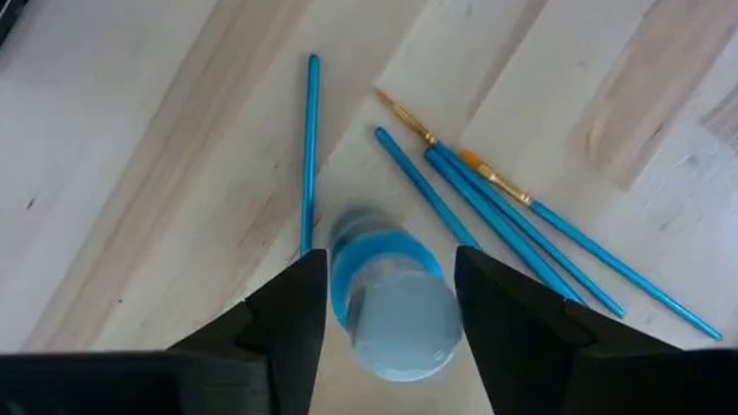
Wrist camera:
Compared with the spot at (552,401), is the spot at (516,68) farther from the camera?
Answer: Yes.
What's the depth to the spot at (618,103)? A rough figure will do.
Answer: Approximately 20 cm.
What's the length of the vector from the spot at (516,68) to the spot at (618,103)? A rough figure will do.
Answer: Approximately 5 cm.
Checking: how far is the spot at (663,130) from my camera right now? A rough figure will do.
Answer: Approximately 20 cm.
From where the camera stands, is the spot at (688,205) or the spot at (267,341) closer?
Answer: The spot at (267,341).
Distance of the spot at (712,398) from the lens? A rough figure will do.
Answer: Approximately 4 cm.
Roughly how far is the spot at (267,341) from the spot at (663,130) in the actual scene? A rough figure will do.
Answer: Approximately 22 cm.
